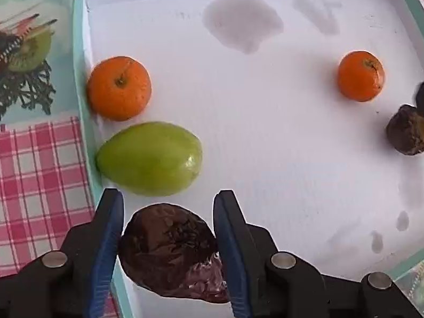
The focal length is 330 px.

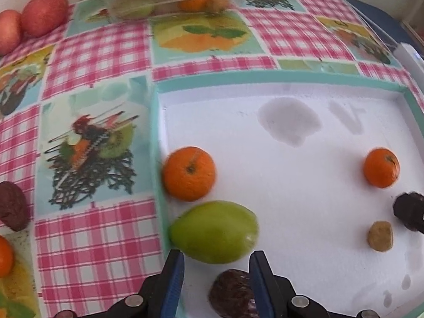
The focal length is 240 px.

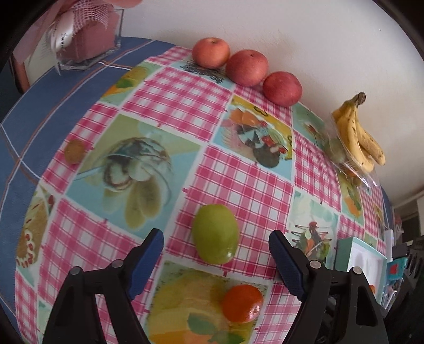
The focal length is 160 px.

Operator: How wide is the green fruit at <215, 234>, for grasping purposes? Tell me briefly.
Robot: 1.5 inches
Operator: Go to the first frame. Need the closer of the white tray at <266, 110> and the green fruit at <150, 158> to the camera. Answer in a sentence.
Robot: The green fruit is nearer.
